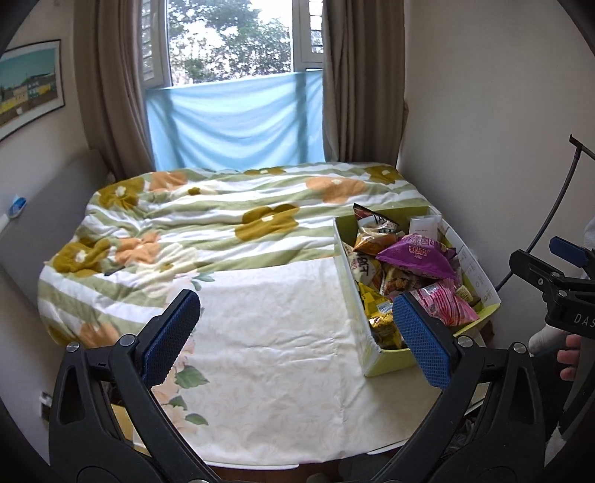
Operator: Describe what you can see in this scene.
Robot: A bedroom is seen from behind two black gripper fingers with blue pads. A bed with a floral and striped cover stands near a window, and in front of it is a surface covered with a pale cloth, with a box of colourful packets on the right. Part of a person's hand and some black equipment are visible at the right edge.
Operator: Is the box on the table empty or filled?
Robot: The box is filled with packets.
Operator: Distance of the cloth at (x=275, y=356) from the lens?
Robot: 0.357 meters.
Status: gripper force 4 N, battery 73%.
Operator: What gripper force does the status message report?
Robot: 4 N
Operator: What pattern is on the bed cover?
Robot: Stripes with large flowers
